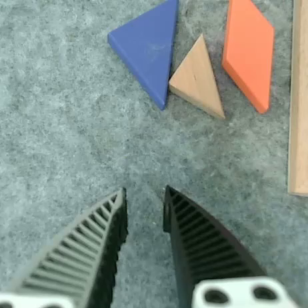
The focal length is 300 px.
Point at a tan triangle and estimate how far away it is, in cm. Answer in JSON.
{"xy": [199, 83], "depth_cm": 15.5}
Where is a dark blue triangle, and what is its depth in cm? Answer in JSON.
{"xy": [147, 50], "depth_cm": 15.7}
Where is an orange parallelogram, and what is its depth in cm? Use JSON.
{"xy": [248, 54], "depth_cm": 15.6}
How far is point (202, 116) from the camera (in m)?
0.160
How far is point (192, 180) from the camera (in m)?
0.153
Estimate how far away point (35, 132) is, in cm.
15.6
